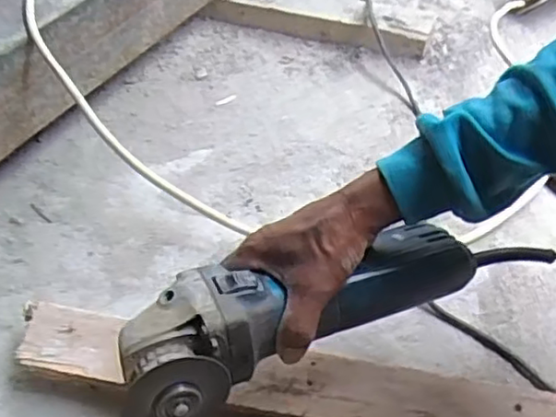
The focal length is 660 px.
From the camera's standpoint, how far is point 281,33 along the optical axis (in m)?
0.89

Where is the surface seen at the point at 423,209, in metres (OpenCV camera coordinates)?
(0.098, 0.001, 0.444)

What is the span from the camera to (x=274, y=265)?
0.45 m

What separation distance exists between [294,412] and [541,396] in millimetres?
200

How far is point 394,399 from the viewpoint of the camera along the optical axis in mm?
526

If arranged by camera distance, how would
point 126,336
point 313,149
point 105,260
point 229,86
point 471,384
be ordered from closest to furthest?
point 126,336
point 471,384
point 105,260
point 313,149
point 229,86

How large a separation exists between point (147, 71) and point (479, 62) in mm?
430

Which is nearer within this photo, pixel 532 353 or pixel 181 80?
pixel 532 353

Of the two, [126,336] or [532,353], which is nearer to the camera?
[126,336]

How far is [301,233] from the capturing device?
1.454 feet

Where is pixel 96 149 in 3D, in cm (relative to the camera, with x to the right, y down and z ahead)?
(-20.8, -6.7, 74.7)

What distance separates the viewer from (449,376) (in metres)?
0.55

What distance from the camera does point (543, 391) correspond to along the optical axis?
1.764ft

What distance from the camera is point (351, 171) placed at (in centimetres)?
72.7

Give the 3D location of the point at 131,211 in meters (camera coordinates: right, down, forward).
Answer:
(-0.154, 0.003, 0.685)

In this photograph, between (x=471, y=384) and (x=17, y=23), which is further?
(x=17, y=23)

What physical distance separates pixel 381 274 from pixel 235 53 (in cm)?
49.3

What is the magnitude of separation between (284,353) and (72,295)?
25.7 cm

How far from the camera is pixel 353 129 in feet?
2.54

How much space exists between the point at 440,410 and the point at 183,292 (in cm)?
23.3

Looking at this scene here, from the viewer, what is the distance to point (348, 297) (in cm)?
47.2

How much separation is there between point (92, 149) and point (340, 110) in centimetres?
29.8

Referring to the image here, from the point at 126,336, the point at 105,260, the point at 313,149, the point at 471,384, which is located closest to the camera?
the point at 126,336
